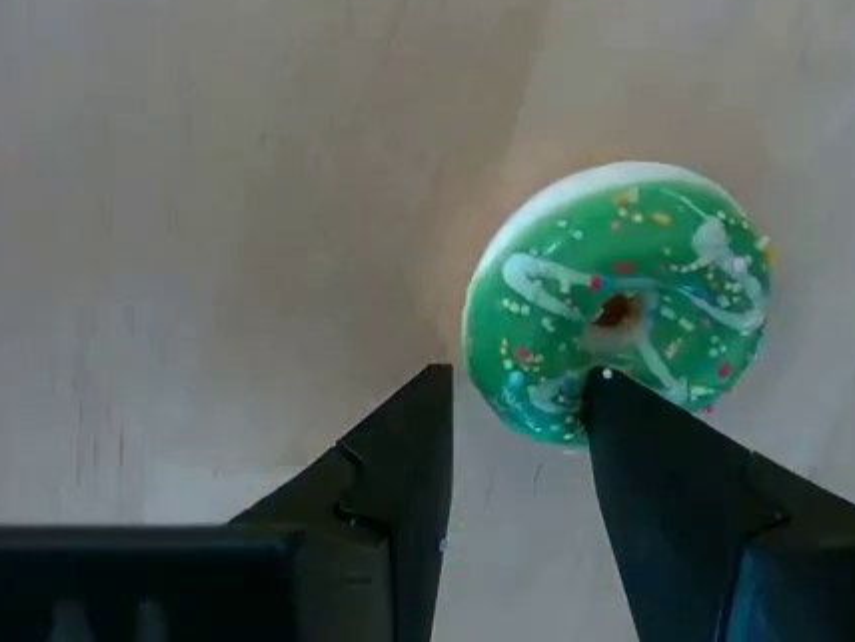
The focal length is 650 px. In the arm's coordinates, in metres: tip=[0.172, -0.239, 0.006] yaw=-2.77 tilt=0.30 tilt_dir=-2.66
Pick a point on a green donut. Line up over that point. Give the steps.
Green donut: pixel (620, 281)
Spot straight below the gripper: (532, 400)
Gap right in the picture: about 0.011 m
Gap up in the picture: about 0.023 m
Picture right, in the arm's axes = (cos(yaw), sin(yaw)) = (cos(-2.77), sin(-2.77)) = (-0.932, -0.363)
Picture up, in the arm's axes = (-sin(yaw), cos(yaw)) = (0.363, -0.932)
Move = gap right * picture right + gap up * picture up = 0.011 * (-0.932, -0.363) + 0.023 * (0.363, -0.932) = (-0.002, -0.025) m
Goal = tip + move = (0.172, -0.239) + (-0.002, -0.025) = (0.170, -0.264) m
Length of the move = sqrt((-0.002)^2 + (-0.025)^2) = 0.025 m
Lined up before the move (within 0.02 m)? 0.025 >= 0.02, so no
